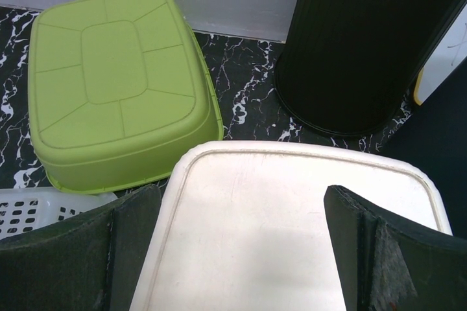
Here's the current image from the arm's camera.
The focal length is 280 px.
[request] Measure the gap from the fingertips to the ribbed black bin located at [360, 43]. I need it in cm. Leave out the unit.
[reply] 26.4
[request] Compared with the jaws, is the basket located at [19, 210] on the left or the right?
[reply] left
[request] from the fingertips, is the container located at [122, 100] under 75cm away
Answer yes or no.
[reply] Yes.
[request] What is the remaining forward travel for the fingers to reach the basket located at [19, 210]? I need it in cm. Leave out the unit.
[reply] 7.1
